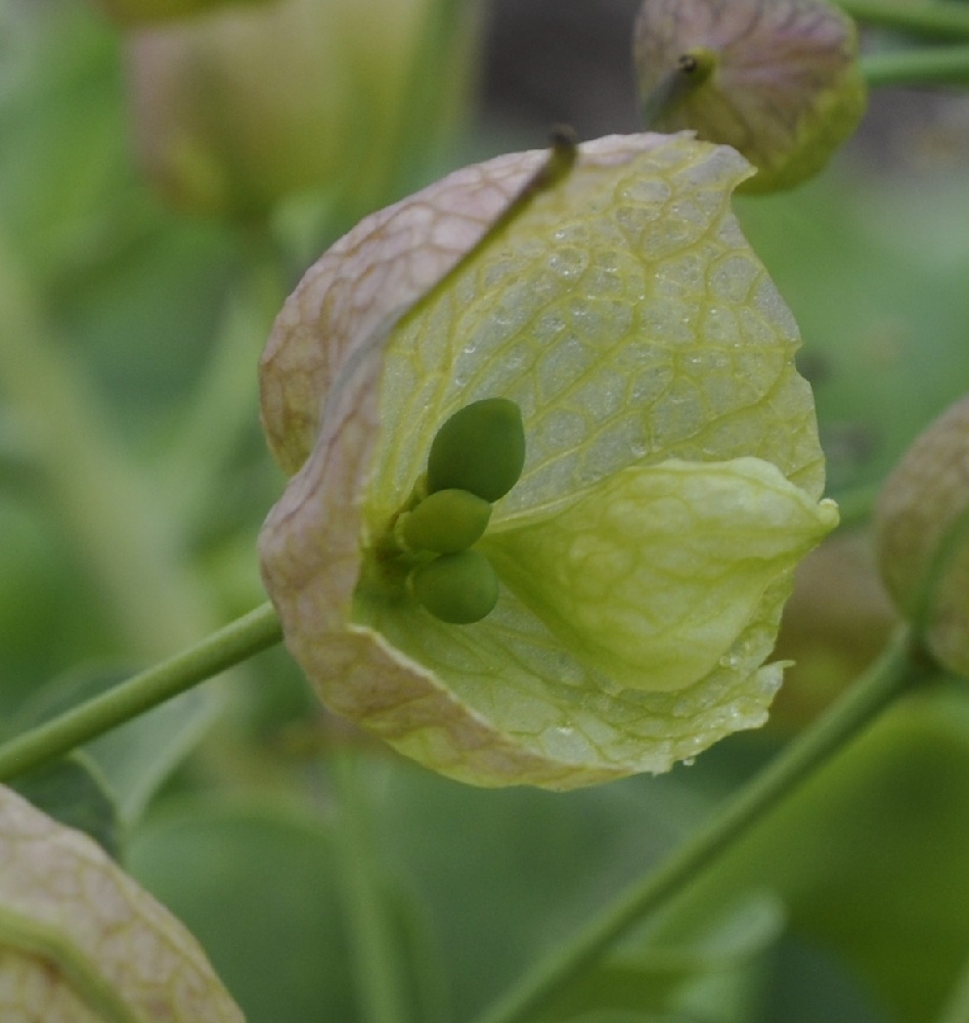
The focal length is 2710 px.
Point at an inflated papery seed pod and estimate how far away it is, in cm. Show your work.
Position in the image: (592, 487)
Edges: (511, 784), (587, 144)
Size in the image = sqrt((587 - 511)**2 + (784 - 144)**2) = 644 px
True size ~ 2.5 cm
Depth = focal length * true size / size in the image = 2710 * 2.5 / 644 = 10.5 cm
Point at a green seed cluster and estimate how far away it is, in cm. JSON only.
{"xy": [463, 508], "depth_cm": 10.6}
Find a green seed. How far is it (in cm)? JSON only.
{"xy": [479, 450], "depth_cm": 10.5}
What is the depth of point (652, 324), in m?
0.11
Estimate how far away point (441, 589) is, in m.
0.10
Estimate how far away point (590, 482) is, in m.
0.11
